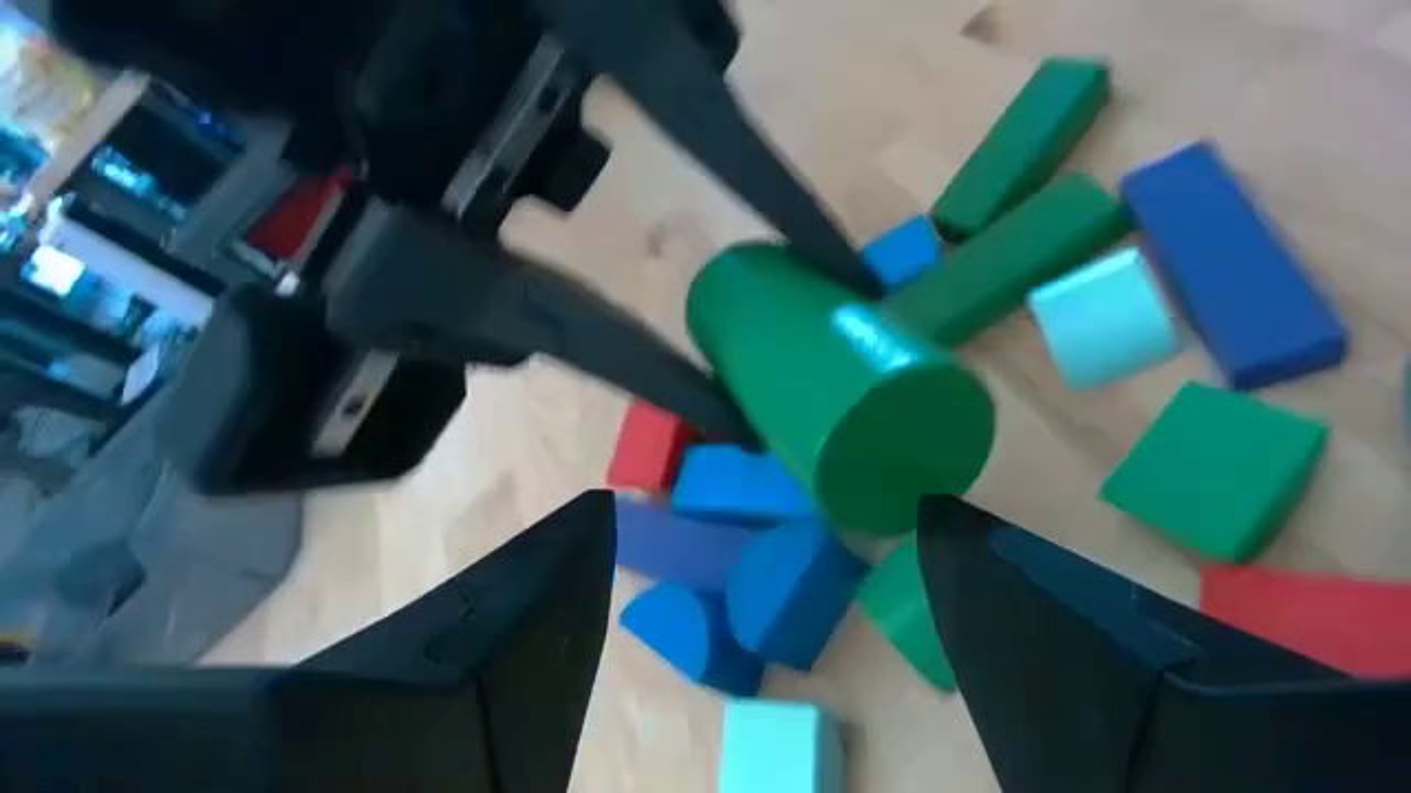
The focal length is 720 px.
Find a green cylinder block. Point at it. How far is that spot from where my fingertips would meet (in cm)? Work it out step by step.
Where the fingertips would meet: pixel (777, 528), depth ≈ 11.0 cm
Green cylinder block: pixel (869, 408), depth ≈ 9.6 cm
Ahead = object depth - fingertip depth = 9.6 - 11.0 = -1.4 cm
Right of the fingertips ≈ 1.1 cm
Down from the fingertips ≈ -1.8 cm
Distance = √(ahead² + right² + down²) = √((-1.4)² + 1.1² + (-1.8)²) = 2.5 cm
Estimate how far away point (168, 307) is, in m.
2.15
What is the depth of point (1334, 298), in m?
0.18
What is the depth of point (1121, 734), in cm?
6.4
